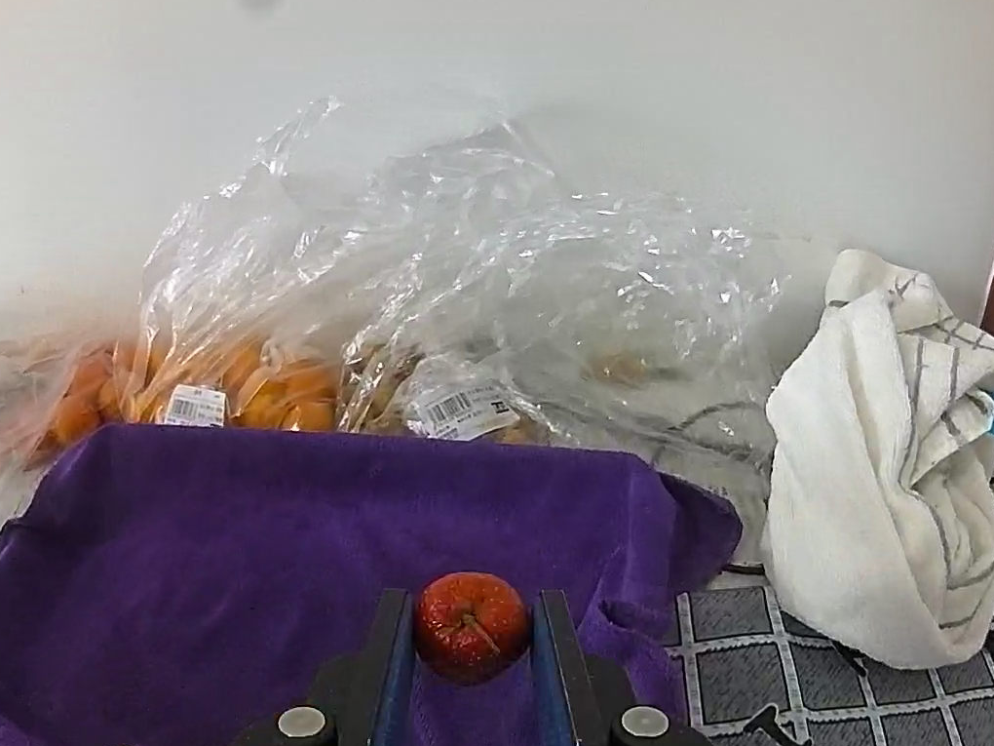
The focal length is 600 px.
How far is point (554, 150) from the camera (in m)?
0.34
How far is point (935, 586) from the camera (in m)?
0.18
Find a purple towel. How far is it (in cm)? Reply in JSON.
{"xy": [176, 581], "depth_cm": 28.1}
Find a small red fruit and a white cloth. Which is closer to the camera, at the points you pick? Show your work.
Small red fruit: pixel (474, 629), depth ≈ 11.1 cm
White cloth: pixel (886, 555), depth ≈ 19.4 cm
Comparison: 11.1 < 19.4
Answer: small red fruit
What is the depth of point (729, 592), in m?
0.25
